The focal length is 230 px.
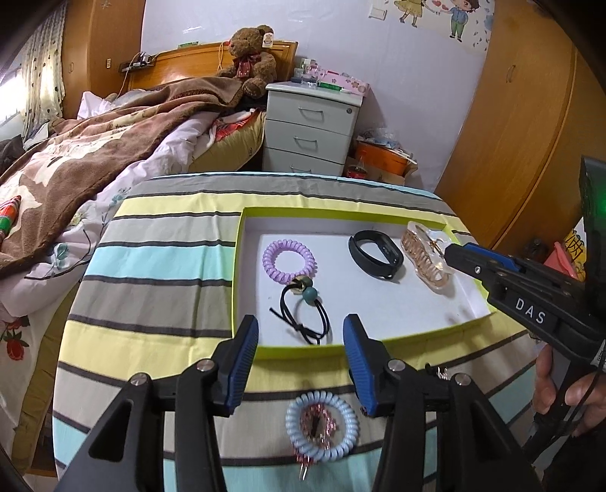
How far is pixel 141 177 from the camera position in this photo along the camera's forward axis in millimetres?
415

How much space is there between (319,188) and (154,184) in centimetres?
26.4

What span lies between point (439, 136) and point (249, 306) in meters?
1.490

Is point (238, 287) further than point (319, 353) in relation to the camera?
Yes

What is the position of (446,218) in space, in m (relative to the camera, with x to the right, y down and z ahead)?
(0.273, -0.079, 0.366)

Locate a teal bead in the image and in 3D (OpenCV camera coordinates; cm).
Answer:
(309, 295), at (0.9, 3.0, 20.1)

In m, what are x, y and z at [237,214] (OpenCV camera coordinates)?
(-0.076, -0.056, 0.276)

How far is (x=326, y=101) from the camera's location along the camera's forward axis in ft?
2.555

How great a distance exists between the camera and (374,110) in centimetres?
111.2

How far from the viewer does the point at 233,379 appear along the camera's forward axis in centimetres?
7.3

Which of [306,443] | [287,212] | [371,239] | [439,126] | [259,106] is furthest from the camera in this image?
[439,126]

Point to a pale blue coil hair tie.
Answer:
(322, 426)

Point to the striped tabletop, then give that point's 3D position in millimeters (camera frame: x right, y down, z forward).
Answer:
[159,257], at (-148, -3, 215)

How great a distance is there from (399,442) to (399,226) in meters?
0.276

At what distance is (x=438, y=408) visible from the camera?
0.197 feet

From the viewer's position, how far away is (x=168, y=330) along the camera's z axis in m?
0.168

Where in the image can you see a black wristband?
[375,254]

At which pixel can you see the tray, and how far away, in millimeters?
(237, 273), 191 millimeters

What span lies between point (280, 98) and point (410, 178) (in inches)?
38.41

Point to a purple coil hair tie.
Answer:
[289,258]

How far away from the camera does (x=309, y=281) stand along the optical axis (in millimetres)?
205

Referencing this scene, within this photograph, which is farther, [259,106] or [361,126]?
[361,126]

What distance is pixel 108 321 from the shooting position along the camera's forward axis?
157mm
